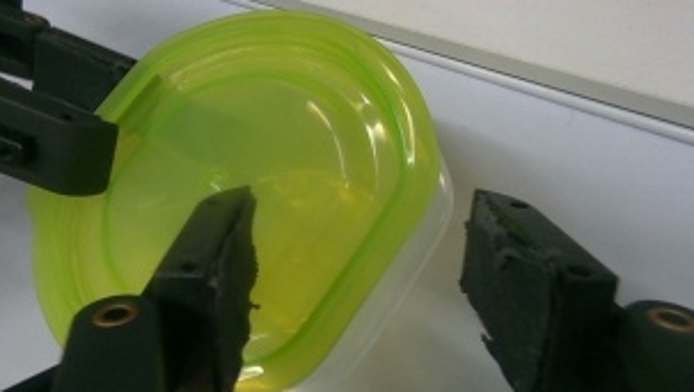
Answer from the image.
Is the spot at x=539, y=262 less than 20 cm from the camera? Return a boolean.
true
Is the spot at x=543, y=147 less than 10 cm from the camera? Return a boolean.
false
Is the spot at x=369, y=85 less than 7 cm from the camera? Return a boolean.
false
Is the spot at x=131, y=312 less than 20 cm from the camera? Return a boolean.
true
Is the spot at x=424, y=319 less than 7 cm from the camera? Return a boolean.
false
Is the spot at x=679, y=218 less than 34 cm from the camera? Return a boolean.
true
